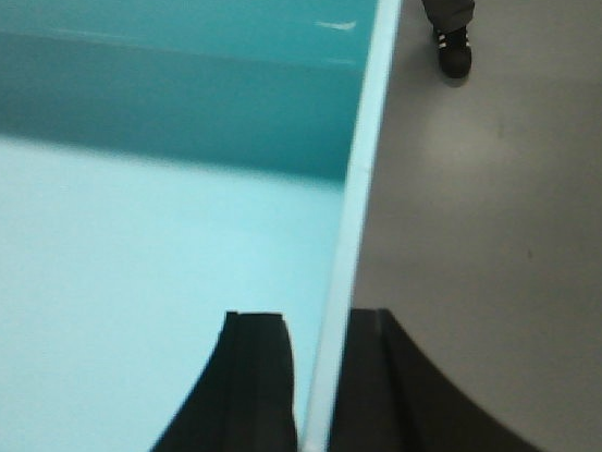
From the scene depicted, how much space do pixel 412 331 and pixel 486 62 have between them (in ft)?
2.49

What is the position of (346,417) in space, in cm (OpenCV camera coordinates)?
(0.7, 3.0, 8.7)

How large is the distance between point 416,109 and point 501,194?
0.34 m

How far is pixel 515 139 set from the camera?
1.34m

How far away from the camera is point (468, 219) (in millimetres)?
1208

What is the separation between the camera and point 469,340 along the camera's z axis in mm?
1215

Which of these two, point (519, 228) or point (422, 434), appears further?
point (519, 228)

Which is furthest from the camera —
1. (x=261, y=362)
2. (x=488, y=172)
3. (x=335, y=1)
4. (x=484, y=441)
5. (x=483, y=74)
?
(x=483, y=74)

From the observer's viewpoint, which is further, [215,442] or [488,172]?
[488,172]

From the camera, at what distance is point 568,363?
1167mm

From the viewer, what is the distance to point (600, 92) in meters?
1.41

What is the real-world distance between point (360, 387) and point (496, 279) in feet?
4.00

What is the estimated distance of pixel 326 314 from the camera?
0.11 meters

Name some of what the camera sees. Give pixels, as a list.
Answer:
- blue bin (142,241)

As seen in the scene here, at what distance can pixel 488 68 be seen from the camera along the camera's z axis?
4.742 ft

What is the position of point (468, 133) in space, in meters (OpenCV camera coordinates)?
(0.427, -0.237, 1.366)

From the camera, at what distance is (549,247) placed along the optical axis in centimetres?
114.5

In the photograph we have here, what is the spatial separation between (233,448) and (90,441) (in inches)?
6.03
